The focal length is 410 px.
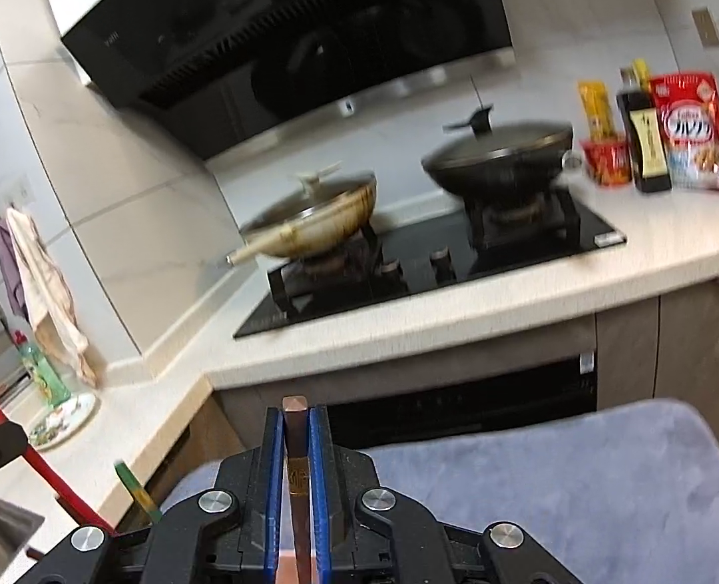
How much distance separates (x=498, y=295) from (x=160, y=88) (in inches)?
33.19

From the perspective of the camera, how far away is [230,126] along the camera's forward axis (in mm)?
982

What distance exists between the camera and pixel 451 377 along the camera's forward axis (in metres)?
0.63

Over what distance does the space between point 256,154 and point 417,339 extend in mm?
789

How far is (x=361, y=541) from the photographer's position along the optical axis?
6.6 cm

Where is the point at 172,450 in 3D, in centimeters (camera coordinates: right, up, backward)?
(-29.9, -25.7, -58.4)

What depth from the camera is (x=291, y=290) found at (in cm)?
88.9

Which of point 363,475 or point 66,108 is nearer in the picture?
point 363,475

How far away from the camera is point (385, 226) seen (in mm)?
1110

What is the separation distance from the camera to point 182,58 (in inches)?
27.98

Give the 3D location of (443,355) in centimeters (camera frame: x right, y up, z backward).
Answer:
(12.9, -9.6, -61.8)

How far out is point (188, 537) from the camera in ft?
0.19

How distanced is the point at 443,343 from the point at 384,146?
25.71 inches

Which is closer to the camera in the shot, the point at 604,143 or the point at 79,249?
the point at 79,249

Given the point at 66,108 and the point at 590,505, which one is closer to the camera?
the point at 590,505

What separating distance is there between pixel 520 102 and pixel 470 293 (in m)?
0.63

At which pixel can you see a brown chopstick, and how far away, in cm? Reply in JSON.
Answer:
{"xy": [297, 431], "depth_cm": 10.7}

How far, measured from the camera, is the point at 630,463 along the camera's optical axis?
321 mm
